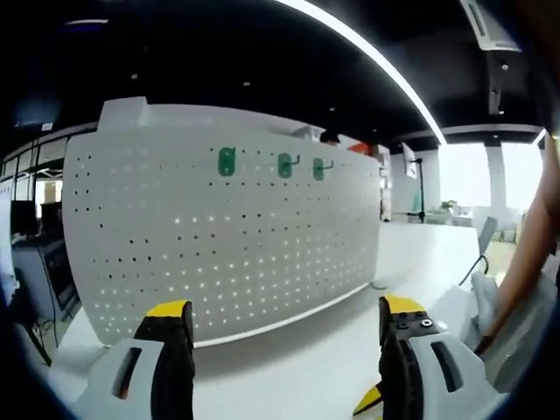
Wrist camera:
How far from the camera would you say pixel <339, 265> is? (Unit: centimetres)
41.2 centimetres
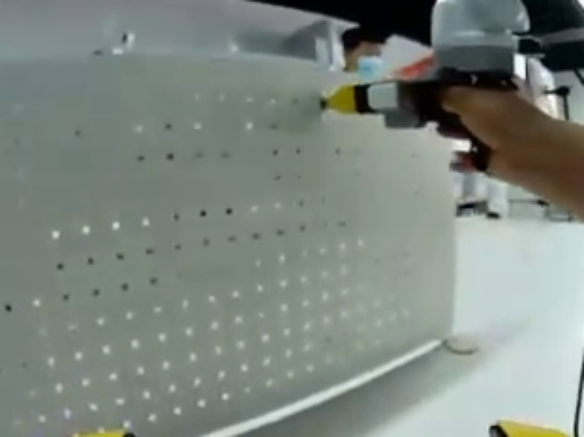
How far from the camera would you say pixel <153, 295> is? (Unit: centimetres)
32.3 centimetres
